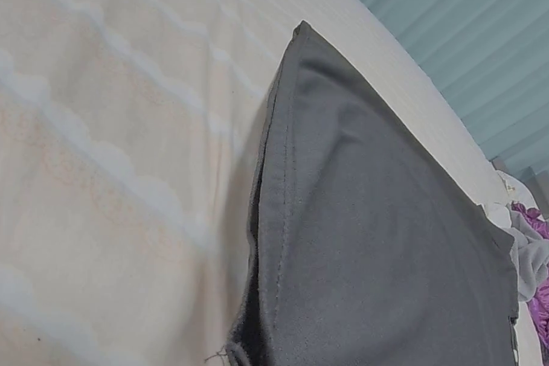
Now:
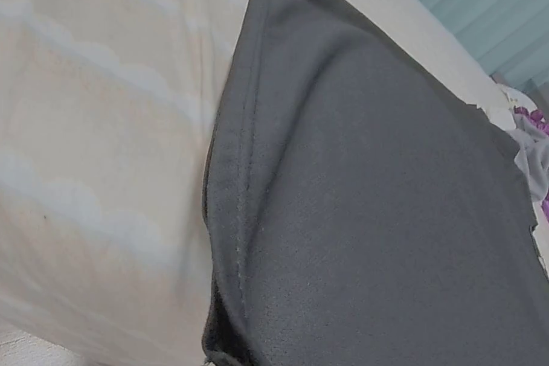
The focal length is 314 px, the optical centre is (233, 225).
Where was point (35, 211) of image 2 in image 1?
[29, 332]
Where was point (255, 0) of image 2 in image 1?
[280, 99]
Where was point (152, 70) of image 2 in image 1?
[166, 185]
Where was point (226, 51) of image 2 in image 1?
[244, 160]
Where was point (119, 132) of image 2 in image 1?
[124, 260]
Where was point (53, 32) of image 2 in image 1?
[68, 126]
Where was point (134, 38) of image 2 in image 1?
[153, 143]
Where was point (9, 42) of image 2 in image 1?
[20, 133]
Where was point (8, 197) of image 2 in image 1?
[2, 312]
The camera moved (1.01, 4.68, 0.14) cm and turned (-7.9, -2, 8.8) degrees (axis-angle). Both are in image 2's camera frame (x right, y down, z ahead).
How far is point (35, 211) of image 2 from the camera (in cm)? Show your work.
In image 1: (29, 332)
Lens distortion: too large to triangulate
Depth by eye ≈ 12.1 cm
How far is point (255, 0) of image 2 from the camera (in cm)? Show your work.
In image 1: (280, 99)
Lens distortion: too large to triangulate
Depth by eye ≈ 23.2 cm
